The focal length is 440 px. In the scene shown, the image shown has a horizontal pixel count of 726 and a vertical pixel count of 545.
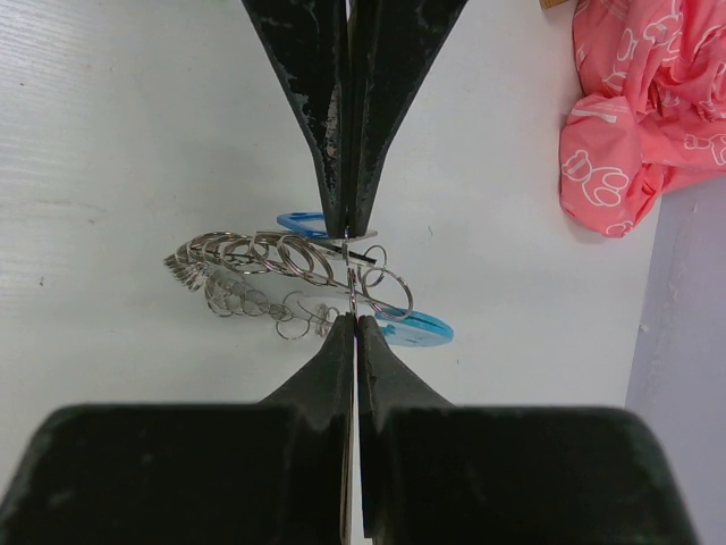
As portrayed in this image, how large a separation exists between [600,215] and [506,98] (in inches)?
5.96

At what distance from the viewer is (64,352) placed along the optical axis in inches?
9.39

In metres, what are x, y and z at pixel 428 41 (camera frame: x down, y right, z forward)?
(-0.044, 0.012, 0.083)

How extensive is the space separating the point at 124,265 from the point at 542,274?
38.3cm

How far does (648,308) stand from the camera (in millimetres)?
591

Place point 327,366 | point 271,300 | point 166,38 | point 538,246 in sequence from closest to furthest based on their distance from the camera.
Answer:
point 327,366 → point 166,38 → point 271,300 → point 538,246

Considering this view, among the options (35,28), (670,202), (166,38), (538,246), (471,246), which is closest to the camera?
(35,28)

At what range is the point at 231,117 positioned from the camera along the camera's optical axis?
0.882ft

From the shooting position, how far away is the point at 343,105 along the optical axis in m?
0.094

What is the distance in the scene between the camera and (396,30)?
80 millimetres

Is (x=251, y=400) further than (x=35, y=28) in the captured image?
Yes

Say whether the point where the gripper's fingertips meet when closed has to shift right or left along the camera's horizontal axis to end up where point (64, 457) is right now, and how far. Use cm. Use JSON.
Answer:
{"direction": "left", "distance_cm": 2.0}

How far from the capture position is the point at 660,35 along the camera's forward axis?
35.6 cm

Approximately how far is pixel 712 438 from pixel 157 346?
637 mm

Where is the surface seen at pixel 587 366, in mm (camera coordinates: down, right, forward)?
(111, 270, 529)

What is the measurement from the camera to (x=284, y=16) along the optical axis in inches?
2.97

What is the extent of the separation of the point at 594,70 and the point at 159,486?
0.493 meters

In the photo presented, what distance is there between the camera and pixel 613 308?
54.3 centimetres

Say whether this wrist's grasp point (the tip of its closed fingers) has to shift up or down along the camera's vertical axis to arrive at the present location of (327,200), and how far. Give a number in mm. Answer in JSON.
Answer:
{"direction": "up", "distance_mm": 37}

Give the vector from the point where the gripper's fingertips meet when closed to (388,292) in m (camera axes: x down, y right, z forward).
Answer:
(-0.002, 0.022, 0.203)

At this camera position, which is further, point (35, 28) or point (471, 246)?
point (471, 246)

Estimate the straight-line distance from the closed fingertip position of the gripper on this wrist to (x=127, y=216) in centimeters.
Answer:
16.9

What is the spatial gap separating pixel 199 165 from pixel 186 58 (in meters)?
0.060

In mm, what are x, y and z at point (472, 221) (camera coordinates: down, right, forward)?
(-46, 97, 391)

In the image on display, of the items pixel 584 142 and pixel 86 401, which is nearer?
pixel 86 401

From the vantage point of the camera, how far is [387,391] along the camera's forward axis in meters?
0.084

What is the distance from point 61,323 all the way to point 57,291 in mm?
17
